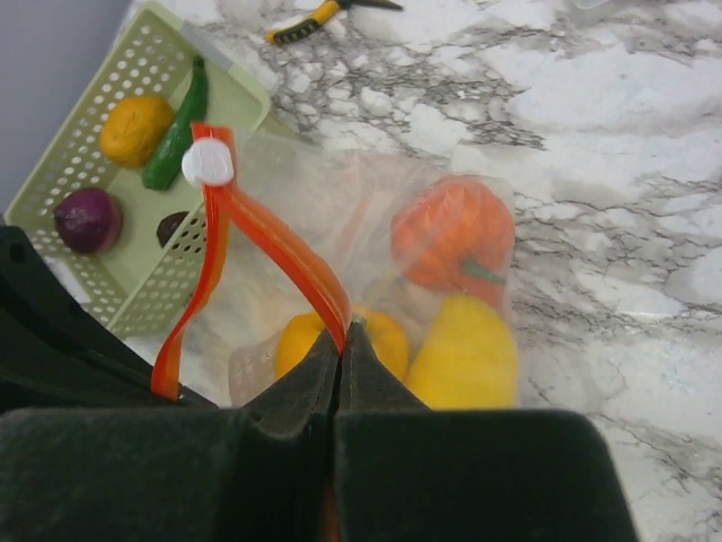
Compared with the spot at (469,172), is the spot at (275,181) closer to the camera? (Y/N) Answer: N
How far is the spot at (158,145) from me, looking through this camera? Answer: Approximately 19.1 inches
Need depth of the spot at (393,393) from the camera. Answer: Approximately 3.4 inches
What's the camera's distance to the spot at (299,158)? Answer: Approximately 17.9 inches
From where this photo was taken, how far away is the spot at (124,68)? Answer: Approximately 18.3 inches
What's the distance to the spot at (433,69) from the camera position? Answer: Approximately 16.3 inches
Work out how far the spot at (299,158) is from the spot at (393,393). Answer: Approximately 15.8 inches
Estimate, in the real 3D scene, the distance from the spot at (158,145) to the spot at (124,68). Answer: Approximately 3.3 inches
